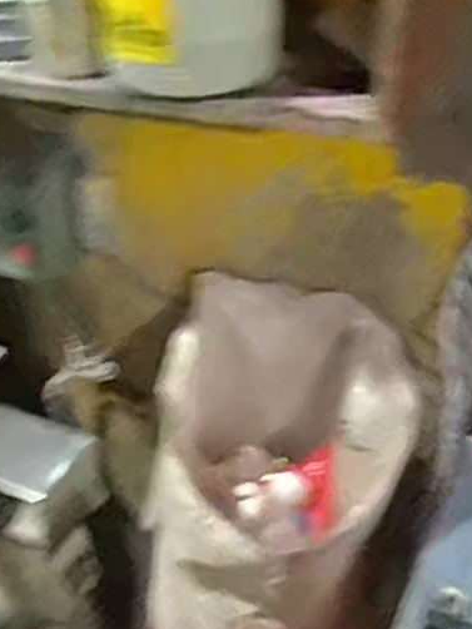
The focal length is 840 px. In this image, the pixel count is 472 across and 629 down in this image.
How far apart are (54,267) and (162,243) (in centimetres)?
17.5

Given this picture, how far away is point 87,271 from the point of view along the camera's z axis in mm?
1207

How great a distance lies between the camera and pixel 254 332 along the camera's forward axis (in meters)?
1.123

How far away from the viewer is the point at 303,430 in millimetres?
1137

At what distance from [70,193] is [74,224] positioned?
47 millimetres

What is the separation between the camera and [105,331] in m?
1.250

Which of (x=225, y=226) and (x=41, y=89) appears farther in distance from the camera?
(x=225, y=226)

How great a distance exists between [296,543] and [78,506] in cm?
30.6

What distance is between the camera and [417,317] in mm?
1044

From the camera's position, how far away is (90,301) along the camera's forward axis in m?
1.230

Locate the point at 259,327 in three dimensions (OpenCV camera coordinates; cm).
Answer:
(3.2, 1.7, 111.9)

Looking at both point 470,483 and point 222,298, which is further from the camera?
point 222,298

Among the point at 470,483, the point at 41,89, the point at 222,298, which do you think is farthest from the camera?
the point at 222,298

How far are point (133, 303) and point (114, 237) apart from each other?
0.344ft

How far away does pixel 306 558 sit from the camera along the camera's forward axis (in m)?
0.832

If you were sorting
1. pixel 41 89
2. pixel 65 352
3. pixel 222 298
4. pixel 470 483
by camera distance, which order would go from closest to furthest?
pixel 41 89 → pixel 470 483 → pixel 222 298 → pixel 65 352

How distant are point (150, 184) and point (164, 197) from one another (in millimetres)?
25

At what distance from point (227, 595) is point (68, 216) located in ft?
1.807

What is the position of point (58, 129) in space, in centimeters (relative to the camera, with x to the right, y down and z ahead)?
(-23.6, -24.5, 110.4)

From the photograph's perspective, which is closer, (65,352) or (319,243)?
(319,243)

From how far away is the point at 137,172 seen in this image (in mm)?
1113

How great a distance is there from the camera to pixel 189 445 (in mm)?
1211

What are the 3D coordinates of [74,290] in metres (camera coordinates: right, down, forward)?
(-0.236, -0.036, 1.228)
